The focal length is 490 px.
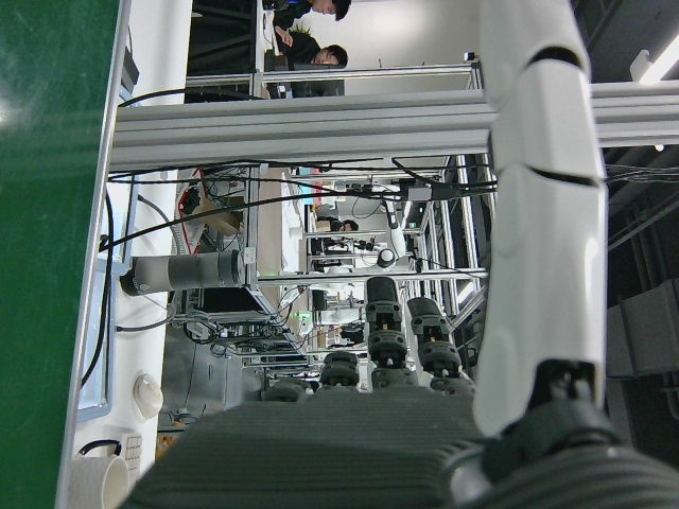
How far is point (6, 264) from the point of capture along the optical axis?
0.247 m

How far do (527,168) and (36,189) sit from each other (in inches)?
10.56

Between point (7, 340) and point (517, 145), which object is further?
point (7, 340)

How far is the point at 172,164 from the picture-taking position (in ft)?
1.686

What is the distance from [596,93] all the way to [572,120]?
1.537 feet

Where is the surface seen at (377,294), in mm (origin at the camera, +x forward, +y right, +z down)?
(283, 21, 21)

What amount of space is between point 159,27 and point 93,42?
102.8cm

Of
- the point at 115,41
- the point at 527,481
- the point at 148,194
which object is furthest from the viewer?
the point at 148,194

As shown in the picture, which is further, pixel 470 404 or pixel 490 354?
pixel 470 404

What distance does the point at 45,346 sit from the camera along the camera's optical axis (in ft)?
0.898

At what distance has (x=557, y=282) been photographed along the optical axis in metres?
0.098

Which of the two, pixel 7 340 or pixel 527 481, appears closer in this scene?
pixel 527 481

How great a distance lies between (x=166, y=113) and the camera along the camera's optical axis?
0.509 meters

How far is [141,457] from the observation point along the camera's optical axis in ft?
3.278

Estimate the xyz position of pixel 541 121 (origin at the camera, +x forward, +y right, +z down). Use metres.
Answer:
(0.106, 0.043, -0.030)

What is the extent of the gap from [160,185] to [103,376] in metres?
0.516

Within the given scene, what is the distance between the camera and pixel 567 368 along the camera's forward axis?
0.320 feet

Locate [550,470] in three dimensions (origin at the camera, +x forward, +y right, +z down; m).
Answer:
(0.090, 0.038, 0.039)

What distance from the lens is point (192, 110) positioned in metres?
0.510

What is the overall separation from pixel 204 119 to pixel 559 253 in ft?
1.541

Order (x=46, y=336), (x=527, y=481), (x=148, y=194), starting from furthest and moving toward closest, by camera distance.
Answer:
(x=148, y=194)
(x=46, y=336)
(x=527, y=481)

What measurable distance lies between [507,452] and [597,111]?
0.489 m

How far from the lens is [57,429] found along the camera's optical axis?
0.914 ft
